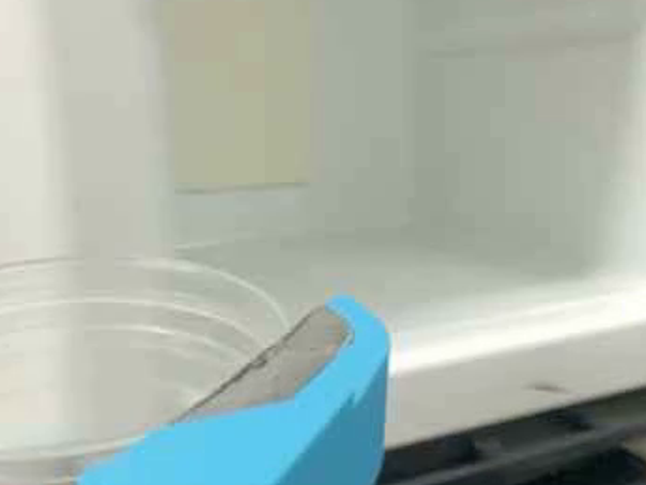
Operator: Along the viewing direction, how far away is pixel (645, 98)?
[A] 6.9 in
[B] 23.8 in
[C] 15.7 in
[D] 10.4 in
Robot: [C] 15.7 in
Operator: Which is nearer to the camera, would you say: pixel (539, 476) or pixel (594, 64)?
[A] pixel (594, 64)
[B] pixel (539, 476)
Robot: [B] pixel (539, 476)
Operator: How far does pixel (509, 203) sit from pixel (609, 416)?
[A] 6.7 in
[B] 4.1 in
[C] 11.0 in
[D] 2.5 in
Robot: [A] 6.7 in
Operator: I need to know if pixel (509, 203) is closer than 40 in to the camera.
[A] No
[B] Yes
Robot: [B] Yes
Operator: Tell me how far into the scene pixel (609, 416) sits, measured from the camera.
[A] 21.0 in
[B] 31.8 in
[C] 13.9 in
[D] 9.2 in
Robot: [C] 13.9 in
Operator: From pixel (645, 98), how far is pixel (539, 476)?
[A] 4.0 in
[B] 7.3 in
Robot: [B] 7.3 in
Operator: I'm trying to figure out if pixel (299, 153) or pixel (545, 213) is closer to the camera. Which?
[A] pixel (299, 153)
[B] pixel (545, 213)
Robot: [B] pixel (545, 213)
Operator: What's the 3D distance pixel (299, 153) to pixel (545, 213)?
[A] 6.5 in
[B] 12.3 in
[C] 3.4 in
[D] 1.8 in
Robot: [A] 6.5 in
